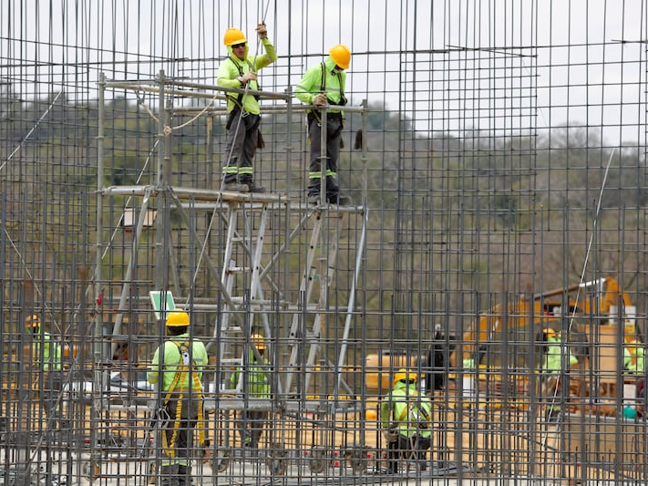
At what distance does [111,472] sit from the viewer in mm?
20571

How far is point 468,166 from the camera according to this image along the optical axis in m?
56.9

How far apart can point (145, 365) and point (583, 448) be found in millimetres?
3694

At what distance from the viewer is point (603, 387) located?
4048 centimetres

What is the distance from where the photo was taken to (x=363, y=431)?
15.9 metres

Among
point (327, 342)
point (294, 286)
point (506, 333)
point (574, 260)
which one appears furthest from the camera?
point (574, 260)

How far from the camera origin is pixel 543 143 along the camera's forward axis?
6554 cm

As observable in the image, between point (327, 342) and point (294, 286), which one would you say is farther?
point (294, 286)

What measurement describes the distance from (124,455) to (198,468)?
7.44ft

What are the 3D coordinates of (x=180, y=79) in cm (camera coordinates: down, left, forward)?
(-159, 140, 2119)

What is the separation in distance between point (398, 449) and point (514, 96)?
38.4 feet

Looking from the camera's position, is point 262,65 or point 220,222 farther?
point 262,65

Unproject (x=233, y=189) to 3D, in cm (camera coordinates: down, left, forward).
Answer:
(-52, 87, 2088)

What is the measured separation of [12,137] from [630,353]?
9.87 meters

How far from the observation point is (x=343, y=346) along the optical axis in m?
21.0

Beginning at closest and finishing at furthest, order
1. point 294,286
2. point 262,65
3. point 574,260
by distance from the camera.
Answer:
point 262,65 < point 294,286 < point 574,260

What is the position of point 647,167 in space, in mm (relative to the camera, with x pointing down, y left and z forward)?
(-858, -3668, 24611)

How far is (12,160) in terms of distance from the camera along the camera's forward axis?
25.6 meters

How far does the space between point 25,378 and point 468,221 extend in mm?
23731

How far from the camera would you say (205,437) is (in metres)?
17.6

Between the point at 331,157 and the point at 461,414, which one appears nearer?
the point at 461,414

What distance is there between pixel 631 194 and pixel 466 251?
33774mm

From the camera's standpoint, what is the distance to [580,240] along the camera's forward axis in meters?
63.7
